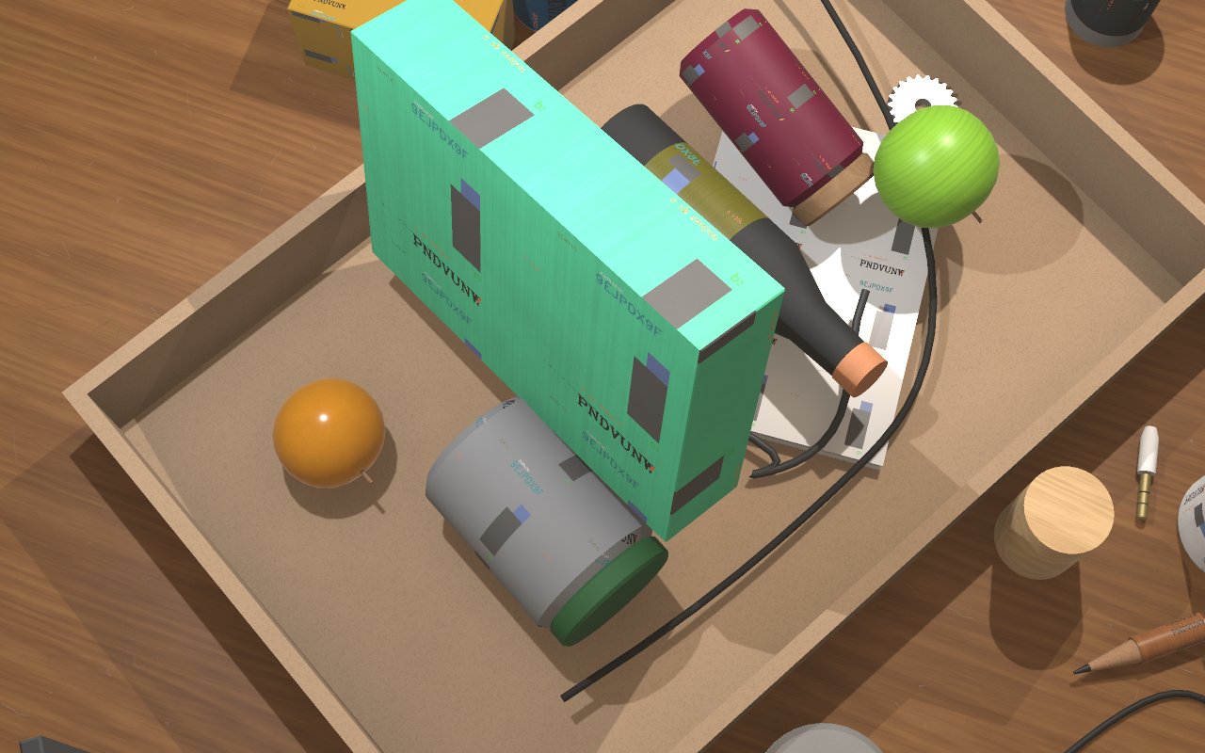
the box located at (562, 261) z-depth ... 0.824 meters.
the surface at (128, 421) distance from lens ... 1.035 meters.
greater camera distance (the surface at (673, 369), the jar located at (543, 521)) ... The jar located at (543, 521).
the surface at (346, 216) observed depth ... 1.031 meters.
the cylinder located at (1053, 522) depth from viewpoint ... 0.947 meters.
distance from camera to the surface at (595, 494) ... 0.940 meters.
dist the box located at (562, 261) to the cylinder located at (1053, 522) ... 0.338 meters.
